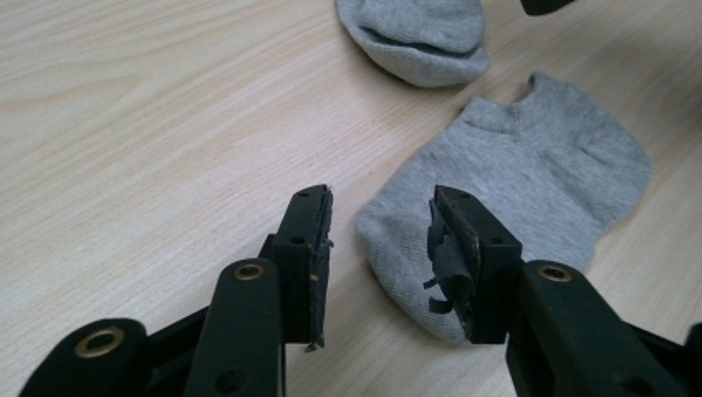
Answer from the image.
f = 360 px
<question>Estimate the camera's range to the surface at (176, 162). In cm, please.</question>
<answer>around 14.6 cm</answer>
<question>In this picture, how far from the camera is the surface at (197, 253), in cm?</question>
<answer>around 12.9 cm</answer>
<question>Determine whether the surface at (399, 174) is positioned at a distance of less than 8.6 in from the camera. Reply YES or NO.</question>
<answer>YES</answer>
